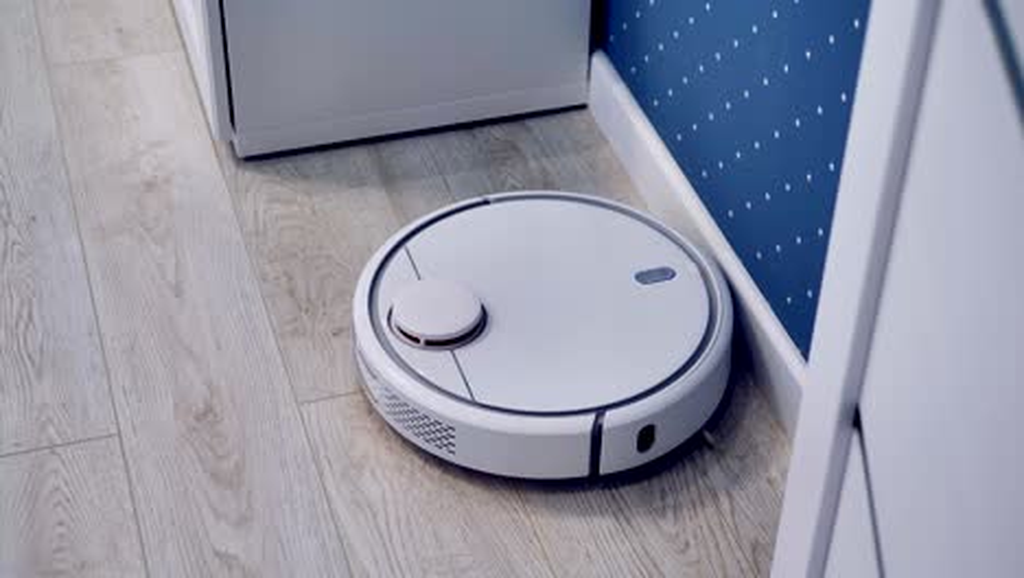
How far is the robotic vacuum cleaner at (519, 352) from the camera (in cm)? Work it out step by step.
Edges: (354, 336), (734, 336)
Physical size ≈ 38.6 cm
Apparent size = 734 − 354 = 380 px
Focal length ≈ 1480 px
Depth = focal length × physical size ÷ apparent size = 1480 × 38.6 ÷ 380 = 150.3 cm
